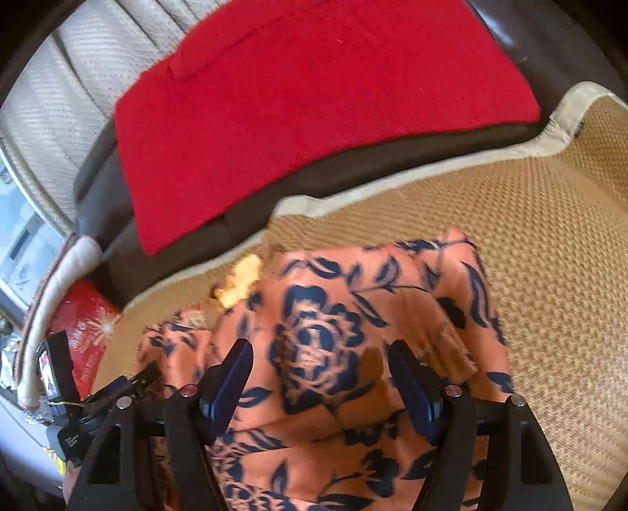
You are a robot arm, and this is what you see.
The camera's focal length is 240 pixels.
Determine whether point (430,402) is positioned at a distance of less than 4.4 centimeters from the camera. (Y/N) -> N
Determine whether point (483,426) is positioned at a distance of less than 2.4 centimeters from the camera. (Y/N) -> N
Determine whether point (277,127) is positioned at a distance of less than 51 centimeters from the camera. (Y/N) -> Y
Determine whether point (151,112) is positioned at a distance of less than 14 centimeters from the camera. (Y/N) -> N
Determine whether point (279,86) is positioned at a distance of less than 50 centimeters from the camera. (Y/N) -> Y
Determine whether point (356,72) is positioned at a distance of less than 50 centimeters from the camera. (Y/N) -> Y
